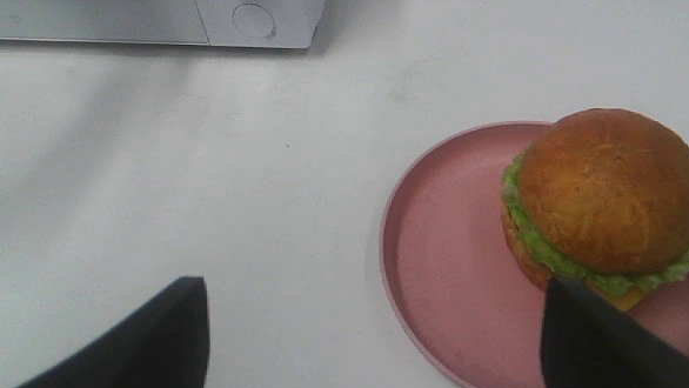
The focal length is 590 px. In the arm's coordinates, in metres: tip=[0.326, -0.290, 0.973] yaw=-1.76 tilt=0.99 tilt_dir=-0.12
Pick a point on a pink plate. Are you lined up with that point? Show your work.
Pink plate: at (448, 268)
Where the gripper would land, going straight down: below the image
Gap right in the image ≈ 0.028 m
Gap up in the image ≈ 0.125 m
Image right, in the arm's axes = (cos(yaw), sin(yaw)) = (cos(-1.76), sin(-1.76)) = (-0.188, -0.982)
Image up, in the arm's axes = (-sin(yaw), cos(yaw)) = (0.982, -0.188)
Move = gap right × image right + gap up × image up = 0.028 × (-0.188, -0.982) + 0.125 × (0.982, -0.188) = (0.117, -0.051) m
Target = tip + move = (0.326, -0.290) + (0.117, -0.051) = (0.443, -0.341) m
Length of the move = √(0.117² + (-0.051)²) = 0.128 m
Lined up (within 0.02 m)? 0.128 ≥ 0.02, so no
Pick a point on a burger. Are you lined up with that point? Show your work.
Burger: at (609, 206)
Where the gripper would land, going straight down: below the image
Gap right in the image ≈ 0.109 m
Gap up in the image ≈ 0.116 m
Image right, in the arm's axes = (cos(yaw), sin(yaw)) = (cos(-1.76), sin(-1.76)) = (-0.188, -0.982)
Image up, in the arm's axes = (-sin(yaw), cos(yaw)) = (0.982, -0.188)
Move = gap right × image right + gap up × image up = 0.109 × (-0.188, -0.982) + 0.116 × (0.982, -0.188) = (0.093, -0.129) m
Target = tip + move = (0.326, -0.290) + (0.093, -0.129) = (0.419, -0.419) m
Length of the move = √(0.093² + (-0.129)²) = 0.159 m
Lined up (within 0.02 m)? 0.159 ≥ 0.02, so no
